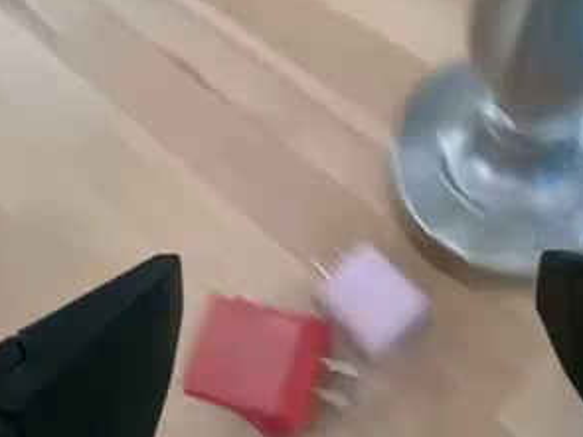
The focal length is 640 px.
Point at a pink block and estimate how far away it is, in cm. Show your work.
Pixel: (374, 301)
Edges: (335, 265), (405, 335)
Span in pixels = √((405 − 335)² + (335 − 265)²) = 99 px
Actual span ≈ 4.7 cm
Depth = focal length × actual span / span in pixels = 640 × 4.7 / 99 = 30.4 cm
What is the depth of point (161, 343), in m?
0.094
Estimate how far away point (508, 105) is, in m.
0.267
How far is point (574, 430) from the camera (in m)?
0.293
